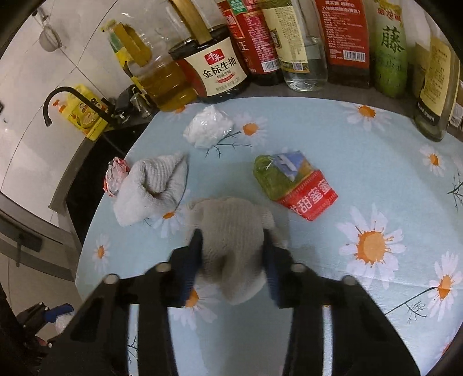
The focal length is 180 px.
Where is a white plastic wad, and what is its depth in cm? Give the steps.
Location: (208, 129)
Edge pixels: (189, 143), (226, 113)
Size in pixels = √((226 - 189)² + (143 - 113)²) = 48 px
Actual size ≈ 5.4 cm
Depth = focal length · actual size / size in pixels = 180 · 5.4 / 48 = 20.3 cm
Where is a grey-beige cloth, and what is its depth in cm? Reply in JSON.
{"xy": [231, 234], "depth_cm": 10.3}
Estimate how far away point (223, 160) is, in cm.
19.6
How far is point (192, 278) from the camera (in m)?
0.085
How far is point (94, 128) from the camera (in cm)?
51.2
